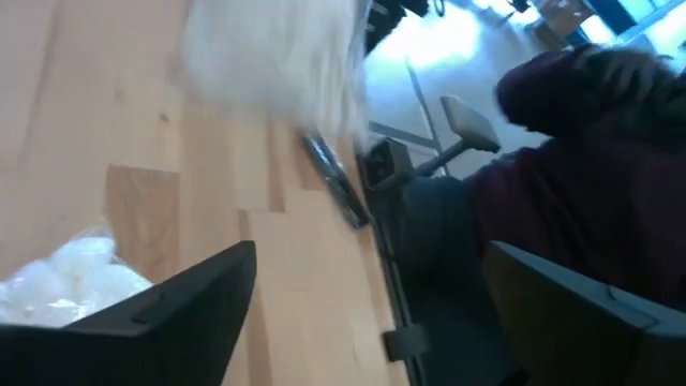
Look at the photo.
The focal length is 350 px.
**Question:** Between the dark slim tube near x=338, y=182 and pixel x=534, y=315, what's closest to the camera?
**Answer:** pixel x=534, y=315

**Question:** Which of pixel x=432, y=46 or pixel x=492, y=42 is the shorter distance from the camera?
**Answer:** pixel x=432, y=46

**Question:** If I'm looking through this camera, how far away is pixel x=314, y=220 in mm?
**Answer:** around 320 millimeters

